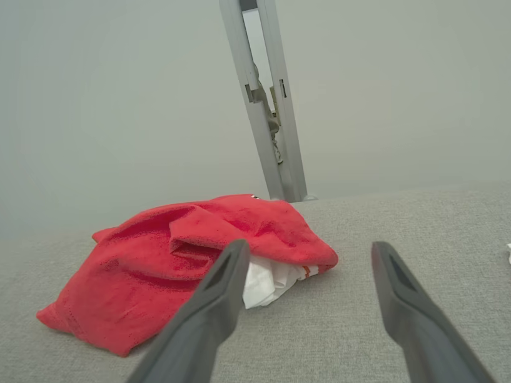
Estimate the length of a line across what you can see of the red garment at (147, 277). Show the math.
Actual span ≈ 25.0 cm
Opposite edges: (42, 322), (299, 214)
Apparent span = √((299 - 42)² + (322 - 214)²) = 279 px
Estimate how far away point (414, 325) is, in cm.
7.5
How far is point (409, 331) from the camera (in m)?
0.08
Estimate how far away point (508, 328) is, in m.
0.21
